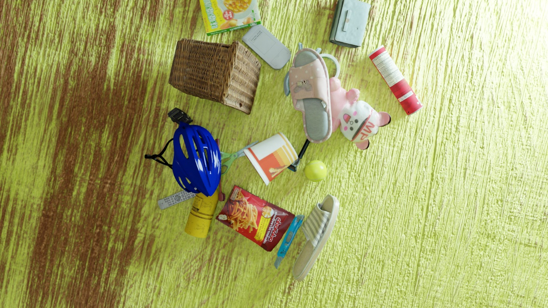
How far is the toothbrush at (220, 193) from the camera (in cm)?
117.9
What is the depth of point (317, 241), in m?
1.12
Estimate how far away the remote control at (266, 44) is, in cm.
118.0
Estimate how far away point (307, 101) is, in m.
1.08
